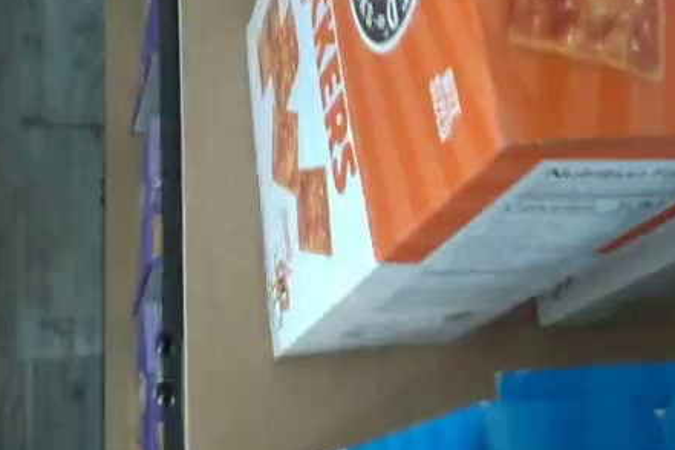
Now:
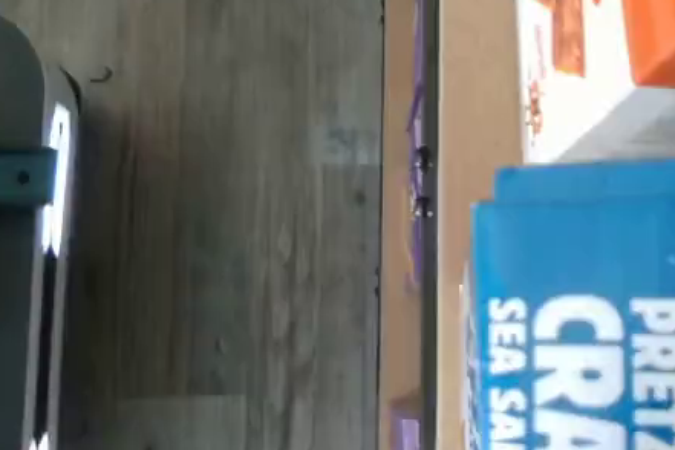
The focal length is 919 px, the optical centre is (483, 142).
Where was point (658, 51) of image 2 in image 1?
[397, 234]
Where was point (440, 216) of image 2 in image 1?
[186, 405]
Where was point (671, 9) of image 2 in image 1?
[406, 200]
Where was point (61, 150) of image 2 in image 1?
out of view
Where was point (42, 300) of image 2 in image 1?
out of view
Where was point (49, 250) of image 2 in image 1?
out of view
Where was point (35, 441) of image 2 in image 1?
out of view
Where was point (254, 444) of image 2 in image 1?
out of view
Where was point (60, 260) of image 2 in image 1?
out of view
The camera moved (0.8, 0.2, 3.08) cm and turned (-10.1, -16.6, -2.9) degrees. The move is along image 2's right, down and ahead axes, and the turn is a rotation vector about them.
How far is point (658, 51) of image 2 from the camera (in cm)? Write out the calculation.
In image 1: (397, 234)
Lens distortion: small
Without the rotation = (397, 234) rotated by (10.1, 16.6, 2.9) degrees = (666, 73)
Shift in y = 73 − 51 = 22 px
Pixels from centre = 73 − 142 = -69 px
Depth = (focal length × move down − pixels from centre × move ahead) / shift = (919 × 0.2 − (-69) × 3.08) / 22 = (183.8 − (-212.52)) / 22 = 396.32 / 22 = 18.0 cm
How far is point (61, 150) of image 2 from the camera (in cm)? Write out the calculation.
In image 1: out of view, so can't triangulate
Depth by eye ≈ 72.3 cm
